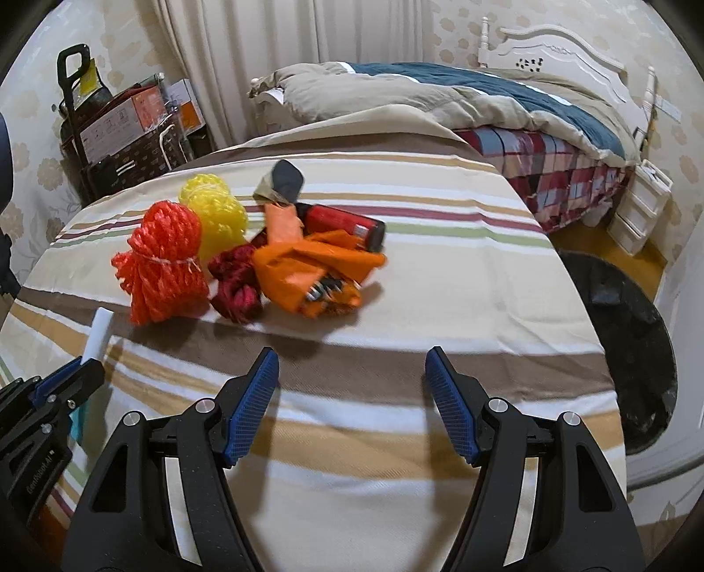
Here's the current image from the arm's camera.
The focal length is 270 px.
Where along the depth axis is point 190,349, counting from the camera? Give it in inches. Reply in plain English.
It's about 5.4 inches away.

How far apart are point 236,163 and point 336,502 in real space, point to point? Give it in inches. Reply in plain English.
Just about 14.3 inches.

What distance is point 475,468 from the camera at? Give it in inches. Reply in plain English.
That's 3.5 inches.

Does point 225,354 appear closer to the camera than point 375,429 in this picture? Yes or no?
no

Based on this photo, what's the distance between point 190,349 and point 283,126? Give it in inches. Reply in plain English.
I'd say 41.7 inches.

